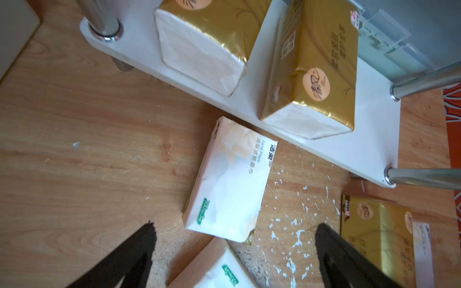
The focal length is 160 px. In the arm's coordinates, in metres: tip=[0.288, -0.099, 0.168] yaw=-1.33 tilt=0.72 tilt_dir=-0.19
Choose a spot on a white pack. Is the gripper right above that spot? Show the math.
White pack: pixel (223, 208)
Where the gripper would land: (203, 200)
Offset right in the image ≈ 0.024 m
Offset up in the image ≈ -0.009 m
Image right, in the arm's axes = (cos(yaw), sin(yaw)) = (cos(-1.33), sin(-1.33)) = (0.238, -0.971)
Image up, in the arm's axes = (-sin(yaw), cos(yaw)) = (0.971, 0.238)
Move = offset right · image right + offset up · image up = 0.024 · (0.238, -0.971) + (-0.009) · (0.971, 0.238) = (-0.003, -0.025) m
Goal = tip + move = (0.288, -0.099) + (-0.003, -0.025) = (0.285, -0.124) m
Length of the move = √((-0.003)² + (-0.025)²) = 0.025 m
Lined up (within 0.02 m)? 0.025 ≥ 0.02, so no
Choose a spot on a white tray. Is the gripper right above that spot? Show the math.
White tray: pixel (362, 151)
Where the gripper would land: (203, 200)
Offset right in the image ≈ 0.262 m
Offset up in the image ≈ 0.061 m
Image right, in the arm's axes = (cos(yaw), sin(yaw)) = (cos(-1.33), sin(-1.33)) = (0.238, -0.971)
Image up, in the arm's axes = (-sin(yaw), cos(yaw)) = (0.971, 0.238)
Move = offset right · image right + offset up · image up = 0.262 · (0.238, -0.971) + 0.061 · (0.971, 0.238) = (0.122, -0.240) m
Goal = tip + move = (0.288, -0.099) + (0.122, -0.240) = (0.410, -0.339) m
Length of the move = √(0.122² + (-0.240)²) = 0.269 m
Lined up (within 0.02 m)? 0.269 ≥ 0.02, so no
